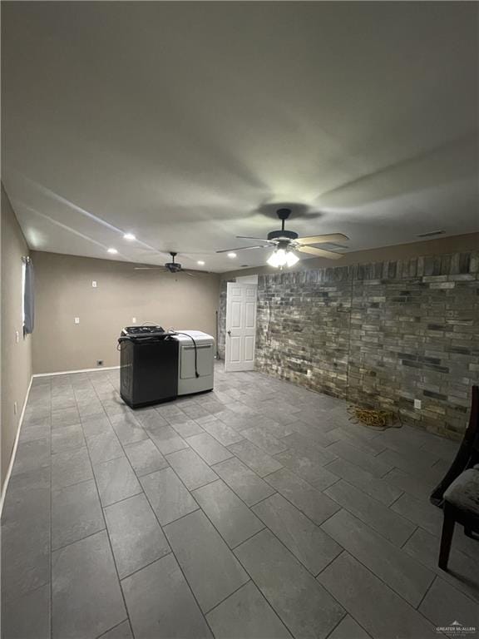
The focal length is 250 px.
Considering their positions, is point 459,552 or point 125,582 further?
point 459,552

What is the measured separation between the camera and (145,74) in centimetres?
104

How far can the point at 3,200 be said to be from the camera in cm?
214

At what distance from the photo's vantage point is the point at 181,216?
269cm

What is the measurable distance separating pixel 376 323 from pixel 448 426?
1.49 meters

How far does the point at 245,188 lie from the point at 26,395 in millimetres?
4266

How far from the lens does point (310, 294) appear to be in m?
4.63

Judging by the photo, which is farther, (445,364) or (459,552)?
(445,364)

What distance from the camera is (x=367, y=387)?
377cm

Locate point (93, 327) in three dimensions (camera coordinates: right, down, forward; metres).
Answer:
(-3.14, 0.17, 5.38)

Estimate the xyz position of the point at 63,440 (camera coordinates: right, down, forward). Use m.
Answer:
(-1.93, 1.33, 2.74)

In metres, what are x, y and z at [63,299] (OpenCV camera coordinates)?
(-3.53, -0.39, 5.03)

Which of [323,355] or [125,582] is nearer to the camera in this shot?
[125,582]

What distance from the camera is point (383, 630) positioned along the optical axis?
1201 mm

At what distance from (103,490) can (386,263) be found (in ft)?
13.8

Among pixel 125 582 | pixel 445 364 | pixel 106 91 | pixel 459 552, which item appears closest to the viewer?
pixel 106 91

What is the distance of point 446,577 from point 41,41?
3.22 metres

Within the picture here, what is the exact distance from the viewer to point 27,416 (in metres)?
3.24

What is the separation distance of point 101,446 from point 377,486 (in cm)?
272

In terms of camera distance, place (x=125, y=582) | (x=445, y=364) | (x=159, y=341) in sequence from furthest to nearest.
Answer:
(x=159, y=341) > (x=445, y=364) > (x=125, y=582)

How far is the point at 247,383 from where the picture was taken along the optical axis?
4.90 m

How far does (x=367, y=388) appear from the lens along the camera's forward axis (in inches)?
149

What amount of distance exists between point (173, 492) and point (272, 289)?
165 inches
